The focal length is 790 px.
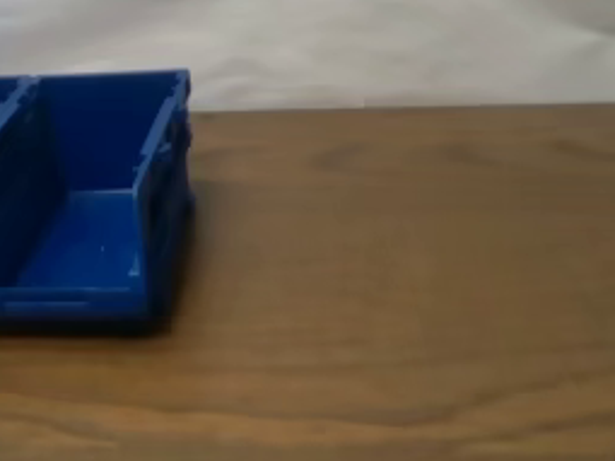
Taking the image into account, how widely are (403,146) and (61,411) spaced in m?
0.306

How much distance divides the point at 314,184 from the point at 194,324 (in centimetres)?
15.3

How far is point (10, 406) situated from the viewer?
1.117 feet

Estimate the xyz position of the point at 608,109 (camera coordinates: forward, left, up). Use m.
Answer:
(0.591, -0.217, 0.088)

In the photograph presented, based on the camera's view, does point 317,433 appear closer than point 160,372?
Yes

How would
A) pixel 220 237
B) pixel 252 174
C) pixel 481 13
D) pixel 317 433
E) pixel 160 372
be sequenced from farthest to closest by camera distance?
pixel 481 13, pixel 252 174, pixel 220 237, pixel 160 372, pixel 317 433

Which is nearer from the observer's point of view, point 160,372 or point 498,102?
point 160,372

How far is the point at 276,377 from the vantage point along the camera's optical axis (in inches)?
13.97

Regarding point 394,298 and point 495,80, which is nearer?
point 394,298

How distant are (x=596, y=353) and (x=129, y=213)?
268mm

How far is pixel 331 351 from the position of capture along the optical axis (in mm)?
371

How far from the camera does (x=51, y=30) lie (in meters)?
0.569

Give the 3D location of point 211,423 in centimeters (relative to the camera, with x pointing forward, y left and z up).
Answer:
(33.2, 4.1, -8.1)

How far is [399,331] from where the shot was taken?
382 mm

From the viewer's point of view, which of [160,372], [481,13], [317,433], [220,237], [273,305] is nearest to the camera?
[317,433]

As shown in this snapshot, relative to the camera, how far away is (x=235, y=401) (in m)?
0.342

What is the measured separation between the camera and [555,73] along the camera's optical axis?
1.899 ft

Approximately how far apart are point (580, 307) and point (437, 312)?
6.9 cm

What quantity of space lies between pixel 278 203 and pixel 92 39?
208mm

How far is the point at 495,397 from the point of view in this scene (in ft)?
1.129

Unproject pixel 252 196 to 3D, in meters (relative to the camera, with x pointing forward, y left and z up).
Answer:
(0.495, 0.036, 0.021)

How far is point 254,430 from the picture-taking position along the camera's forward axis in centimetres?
32.8

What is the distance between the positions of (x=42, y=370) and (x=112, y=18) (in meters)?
0.300
